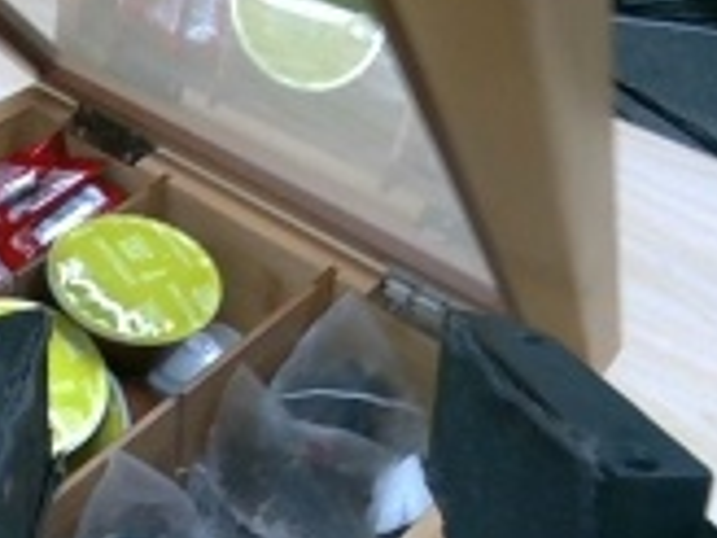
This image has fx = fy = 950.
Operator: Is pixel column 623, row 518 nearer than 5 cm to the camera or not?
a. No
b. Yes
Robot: a
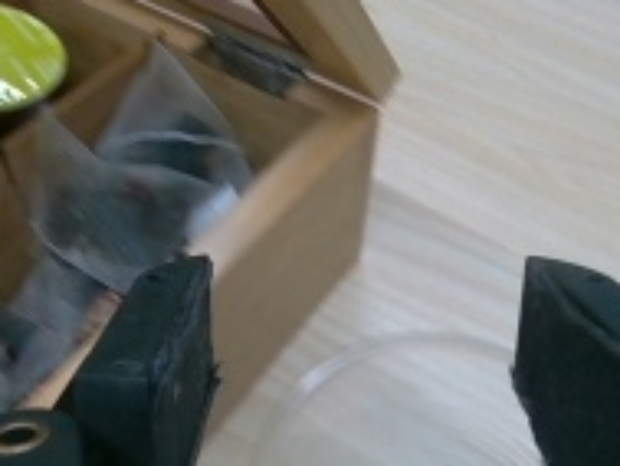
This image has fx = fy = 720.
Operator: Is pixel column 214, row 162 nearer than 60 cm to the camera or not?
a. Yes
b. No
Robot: a
